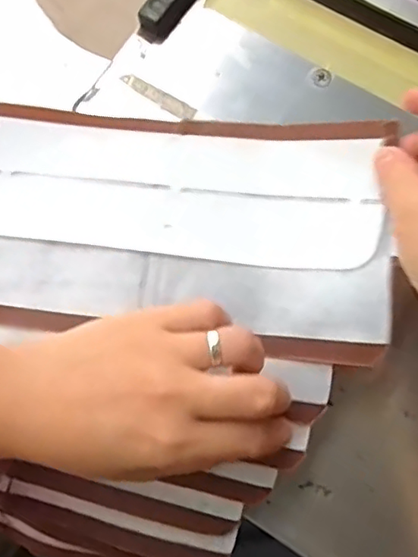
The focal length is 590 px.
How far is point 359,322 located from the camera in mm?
293

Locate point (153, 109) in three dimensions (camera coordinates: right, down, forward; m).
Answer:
(-0.033, -0.102, 0.348)

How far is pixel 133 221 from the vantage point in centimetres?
31.3

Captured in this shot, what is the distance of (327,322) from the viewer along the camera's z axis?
29.7 centimetres

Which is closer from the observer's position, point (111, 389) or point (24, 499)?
point (111, 389)

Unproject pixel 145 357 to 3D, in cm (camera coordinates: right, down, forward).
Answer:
(-2.7, 3.3, 25.2)

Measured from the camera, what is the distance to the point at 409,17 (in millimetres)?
358

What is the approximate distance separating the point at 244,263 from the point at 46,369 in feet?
0.367

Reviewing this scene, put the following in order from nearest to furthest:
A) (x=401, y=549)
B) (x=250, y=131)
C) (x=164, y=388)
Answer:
(x=164, y=388)
(x=401, y=549)
(x=250, y=131)

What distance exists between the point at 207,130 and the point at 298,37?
3.81 inches

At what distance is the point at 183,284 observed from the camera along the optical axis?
0.306 m

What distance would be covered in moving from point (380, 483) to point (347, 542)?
32 millimetres

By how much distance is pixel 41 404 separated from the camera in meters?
0.247

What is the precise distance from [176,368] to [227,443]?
0.037m

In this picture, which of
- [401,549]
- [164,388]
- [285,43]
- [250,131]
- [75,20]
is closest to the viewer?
[164,388]

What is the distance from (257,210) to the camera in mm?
311

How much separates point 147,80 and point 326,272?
0.163m

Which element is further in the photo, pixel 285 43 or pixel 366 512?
pixel 285 43

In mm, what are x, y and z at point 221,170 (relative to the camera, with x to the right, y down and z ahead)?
(6, -59, 320)

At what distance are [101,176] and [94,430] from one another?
14.1 cm

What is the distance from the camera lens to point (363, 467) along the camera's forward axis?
0.308 metres

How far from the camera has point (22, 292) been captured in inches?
12.10

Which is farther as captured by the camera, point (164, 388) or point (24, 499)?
point (24, 499)
